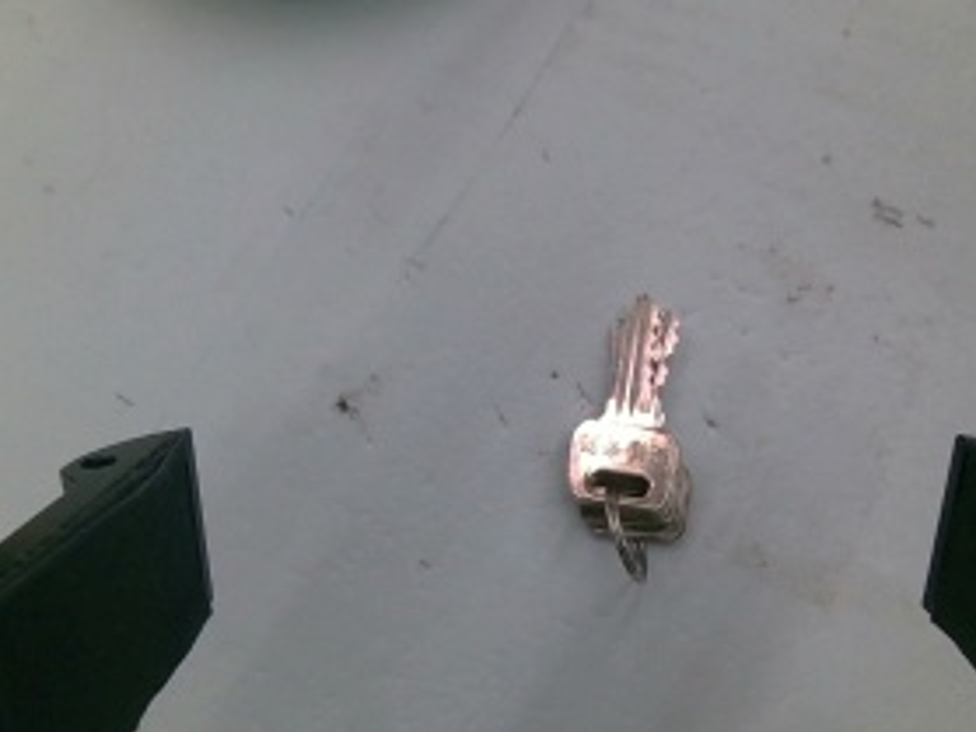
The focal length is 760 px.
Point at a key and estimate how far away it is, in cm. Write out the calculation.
Pixel: (627, 467)
Opposite edges: (617, 322), (639, 580)
Size in pixels = √((639 − 617)² + (580 − 322)²) = 259 px
Real size ≈ 6.3 cm
Depth = focal length × real size / size in pixels = 760 × 6.3 / 259 = 18.5 cm
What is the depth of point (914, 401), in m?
0.178
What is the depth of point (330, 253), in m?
0.199
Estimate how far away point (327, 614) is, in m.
0.174
